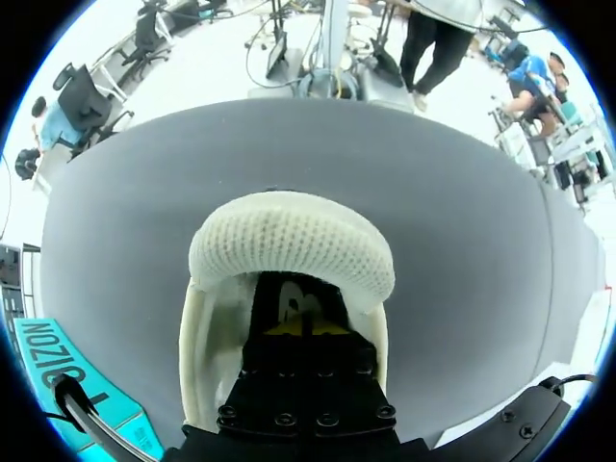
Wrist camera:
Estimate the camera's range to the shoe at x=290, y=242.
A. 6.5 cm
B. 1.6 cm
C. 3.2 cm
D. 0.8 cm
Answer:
A. 6.5 cm
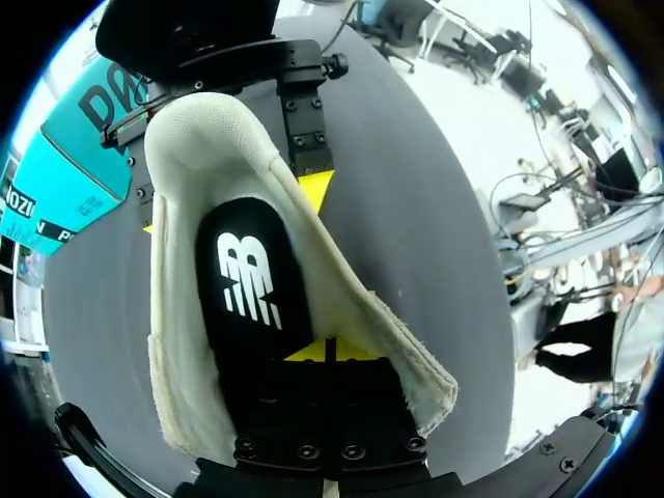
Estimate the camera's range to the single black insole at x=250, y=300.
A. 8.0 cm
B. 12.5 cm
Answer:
B. 12.5 cm
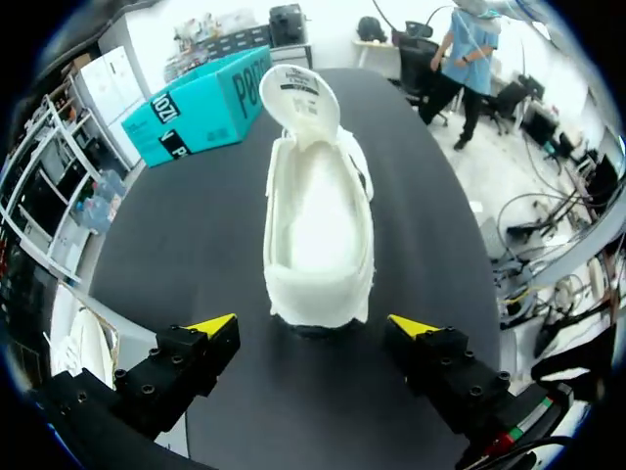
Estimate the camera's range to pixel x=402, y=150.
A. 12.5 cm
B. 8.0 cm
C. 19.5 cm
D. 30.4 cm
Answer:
D. 30.4 cm
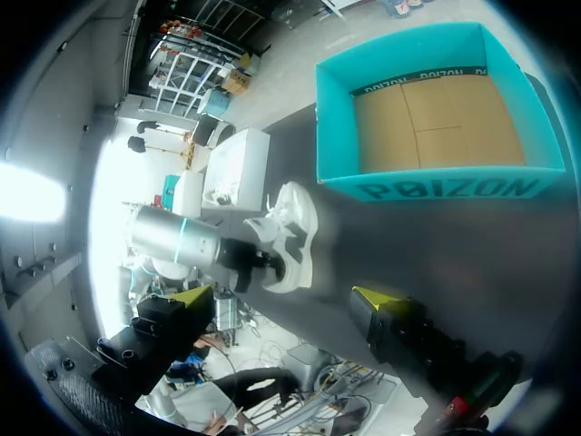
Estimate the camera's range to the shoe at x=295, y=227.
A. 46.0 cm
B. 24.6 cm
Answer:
A. 46.0 cm
